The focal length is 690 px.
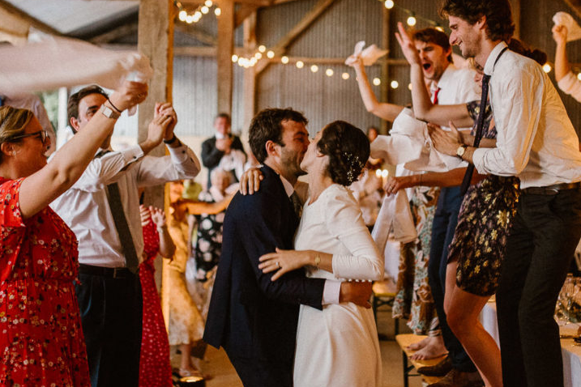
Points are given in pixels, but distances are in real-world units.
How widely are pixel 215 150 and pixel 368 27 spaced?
287 inches

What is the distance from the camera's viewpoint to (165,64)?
4217 mm

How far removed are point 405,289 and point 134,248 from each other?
2004 mm

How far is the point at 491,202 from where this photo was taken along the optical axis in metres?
2.77

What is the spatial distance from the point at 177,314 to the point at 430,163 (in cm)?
228

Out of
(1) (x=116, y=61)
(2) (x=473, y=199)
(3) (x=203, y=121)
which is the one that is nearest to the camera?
(1) (x=116, y=61)

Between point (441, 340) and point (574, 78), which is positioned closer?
point (441, 340)

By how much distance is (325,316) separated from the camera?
2.22m

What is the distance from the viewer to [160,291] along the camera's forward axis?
14.4 ft

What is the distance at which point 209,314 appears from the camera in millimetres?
2383

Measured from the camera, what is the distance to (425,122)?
342 centimetres

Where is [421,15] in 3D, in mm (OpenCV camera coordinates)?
(2684, -3635, 13937)

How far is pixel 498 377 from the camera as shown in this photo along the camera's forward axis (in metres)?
3.03

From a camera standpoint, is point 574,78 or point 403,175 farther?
point 574,78

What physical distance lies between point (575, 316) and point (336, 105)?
1136 centimetres

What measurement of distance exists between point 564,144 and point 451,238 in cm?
102

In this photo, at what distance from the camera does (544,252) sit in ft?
7.86

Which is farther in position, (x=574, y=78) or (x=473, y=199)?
(x=574, y=78)

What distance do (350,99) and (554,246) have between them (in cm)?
1209

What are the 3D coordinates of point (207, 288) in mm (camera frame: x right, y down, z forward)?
(-653, 746, 5431)

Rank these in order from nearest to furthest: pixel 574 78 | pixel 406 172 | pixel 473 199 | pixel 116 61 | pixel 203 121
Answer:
pixel 116 61 < pixel 473 199 < pixel 406 172 < pixel 574 78 < pixel 203 121

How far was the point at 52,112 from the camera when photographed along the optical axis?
45.2 feet

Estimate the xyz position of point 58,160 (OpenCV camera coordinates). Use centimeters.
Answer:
(-65, -9, 196)
